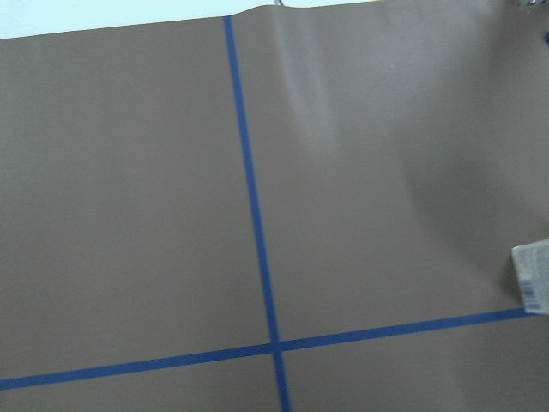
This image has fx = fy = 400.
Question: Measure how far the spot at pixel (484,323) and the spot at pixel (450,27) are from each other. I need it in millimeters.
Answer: 358 mm.

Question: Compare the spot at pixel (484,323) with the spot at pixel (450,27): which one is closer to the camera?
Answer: The spot at pixel (484,323).

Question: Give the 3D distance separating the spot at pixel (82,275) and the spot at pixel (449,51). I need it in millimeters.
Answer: 504 mm.

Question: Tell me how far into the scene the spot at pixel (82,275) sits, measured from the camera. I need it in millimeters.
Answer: 430 mm.

